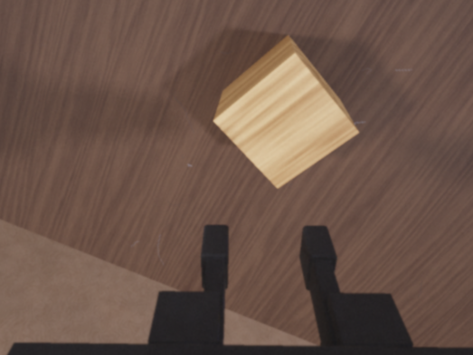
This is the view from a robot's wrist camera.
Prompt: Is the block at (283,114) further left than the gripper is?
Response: no

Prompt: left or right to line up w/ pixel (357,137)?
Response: right

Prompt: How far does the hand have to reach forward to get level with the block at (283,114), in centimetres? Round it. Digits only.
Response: 6

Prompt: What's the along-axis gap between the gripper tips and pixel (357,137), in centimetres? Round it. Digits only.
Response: 10

